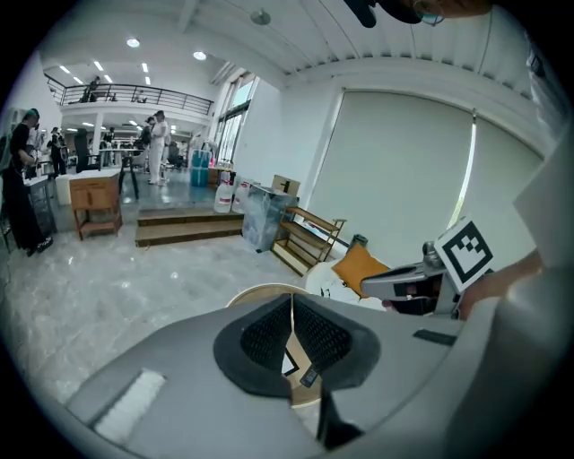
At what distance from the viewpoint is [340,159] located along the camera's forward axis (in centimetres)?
165.2

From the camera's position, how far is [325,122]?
4.970 feet

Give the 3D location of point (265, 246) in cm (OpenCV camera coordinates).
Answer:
(-31.9, 25.8, 178.4)

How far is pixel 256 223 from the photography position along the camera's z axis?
5.660ft

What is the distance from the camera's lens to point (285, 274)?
1529mm

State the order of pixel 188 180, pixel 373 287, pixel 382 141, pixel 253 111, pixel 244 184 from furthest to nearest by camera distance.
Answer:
pixel 188 180, pixel 253 111, pixel 244 184, pixel 382 141, pixel 373 287

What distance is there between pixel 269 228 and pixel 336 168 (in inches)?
47.88

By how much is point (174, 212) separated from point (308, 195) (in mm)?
1973

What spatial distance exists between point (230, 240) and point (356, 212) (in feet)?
5.655

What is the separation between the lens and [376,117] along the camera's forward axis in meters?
1.237

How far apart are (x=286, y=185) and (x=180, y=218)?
1.564 metres

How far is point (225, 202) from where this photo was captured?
2.048 meters

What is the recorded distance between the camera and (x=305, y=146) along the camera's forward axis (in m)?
1.756

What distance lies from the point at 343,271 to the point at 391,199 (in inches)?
38.58

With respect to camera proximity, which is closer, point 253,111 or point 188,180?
point 253,111

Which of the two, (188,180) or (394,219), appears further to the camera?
(188,180)

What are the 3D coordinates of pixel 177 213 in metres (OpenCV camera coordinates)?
(-1.586, -0.198, 1.601)

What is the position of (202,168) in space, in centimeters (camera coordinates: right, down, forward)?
(-207.6, -143.5, 277.4)

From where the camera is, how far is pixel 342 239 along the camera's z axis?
1.773 m

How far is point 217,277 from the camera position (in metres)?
1.175

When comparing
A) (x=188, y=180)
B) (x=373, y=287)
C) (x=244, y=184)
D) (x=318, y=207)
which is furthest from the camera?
(x=188, y=180)

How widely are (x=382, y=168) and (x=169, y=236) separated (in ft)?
8.601

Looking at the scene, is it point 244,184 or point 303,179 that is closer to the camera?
point 303,179
